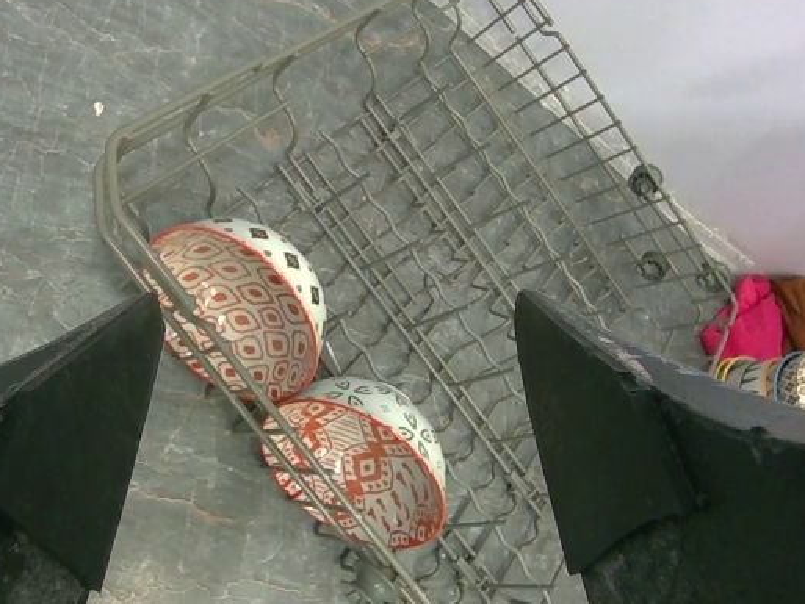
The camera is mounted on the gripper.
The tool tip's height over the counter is 0.259 metres.
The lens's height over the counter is 0.384 metres.
